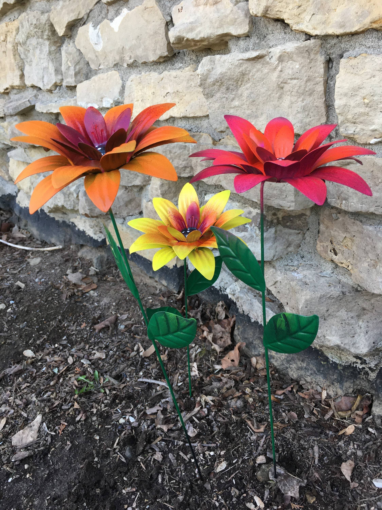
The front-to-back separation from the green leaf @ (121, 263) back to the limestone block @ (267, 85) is 12 centimeters.
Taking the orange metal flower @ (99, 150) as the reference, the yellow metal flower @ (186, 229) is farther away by 12 centimeters.
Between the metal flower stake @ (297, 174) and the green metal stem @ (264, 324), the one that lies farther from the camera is the green metal stem.
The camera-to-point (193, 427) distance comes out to 102 centimeters.
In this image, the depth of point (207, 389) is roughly 110 centimeters.
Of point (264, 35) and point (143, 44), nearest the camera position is point (264, 35).
